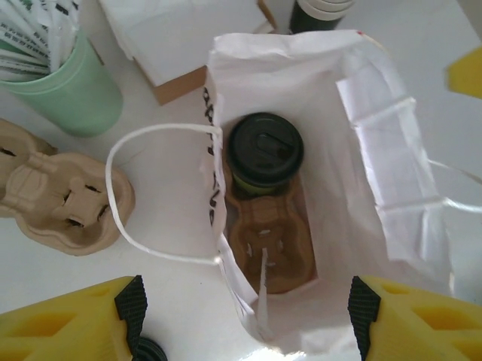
The gripper tips — how far from the coffee cup at x=265, y=149 (mm)? A rough figure will do. Write numbers in words.
Answer:
Two hundred forty-two millimetres
The gripper tips — how far from the cup carrier at x=269, y=244 (mm)? A rough figure will do. Write numbers in words.
Answer:
Three hundred thirty-three millimetres
